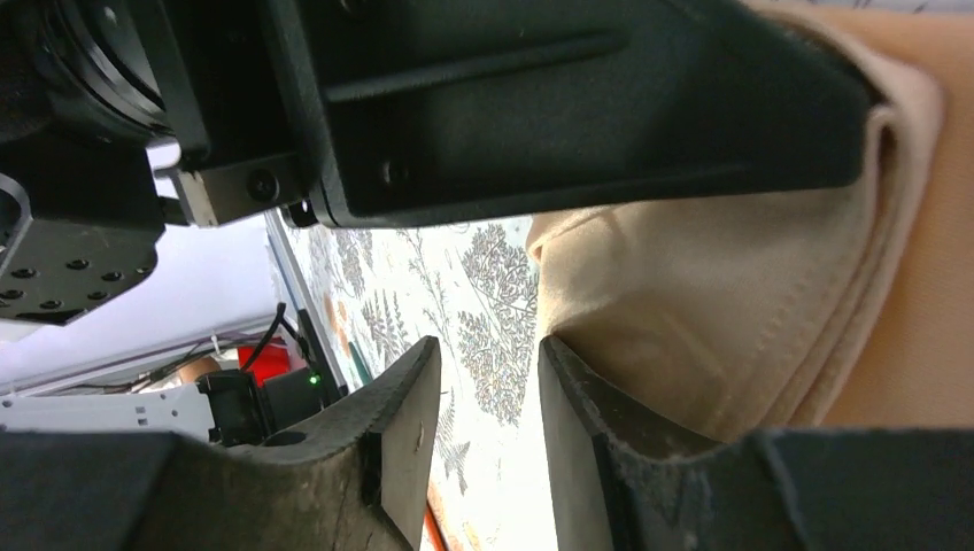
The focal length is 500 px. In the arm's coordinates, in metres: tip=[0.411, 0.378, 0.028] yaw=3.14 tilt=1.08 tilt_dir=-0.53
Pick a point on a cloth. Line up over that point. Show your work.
Cloth: pixel (711, 297)
Going straight down, the gripper lands at: (544, 324)
Gap right in the picture ~ 0.057 m
Gap up in the picture ~ 0.033 m
Picture right, in the arm's axes = (cos(yaw), sin(yaw)) = (cos(3.14), sin(3.14)) = (-1.000, 0.002)
Picture up, in the arm's axes = (-sin(yaw), cos(yaw)) = (-0.002, -1.000)
Move = gap right * picture right + gap up * picture up = 0.057 * (-1.000, 0.002) + 0.033 * (-0.002, -1.000) = (-0.057, -0.033) m
Goal = tip + move = (0.411, 0.378) + (-0.057, -0.033) = (0.354, 0.345) m
Length of the move = sqrt((-0.057)**2 + (-0.033)**2) = 0.066 m
Lined up before the move (within 0.02 m)? 0.066 >= 0.02, so no
